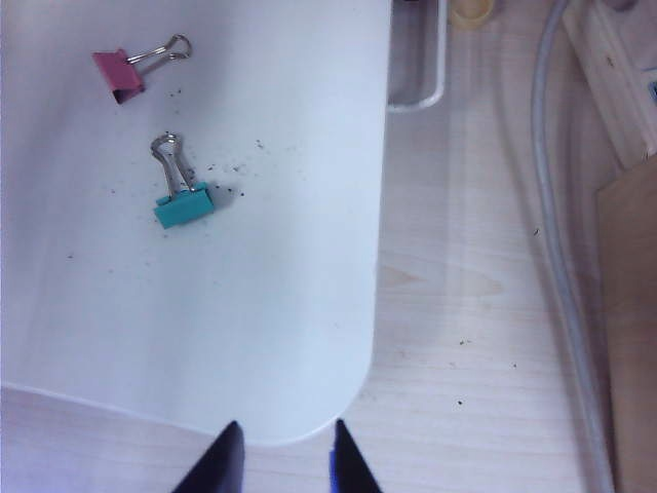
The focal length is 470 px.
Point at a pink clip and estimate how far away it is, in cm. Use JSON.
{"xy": [117, 67], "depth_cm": 24.3}
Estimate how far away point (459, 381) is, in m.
0.273
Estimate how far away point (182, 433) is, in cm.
26.4
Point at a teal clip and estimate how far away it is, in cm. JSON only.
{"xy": [183, 205], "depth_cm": 22.1}
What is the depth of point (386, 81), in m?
0.251
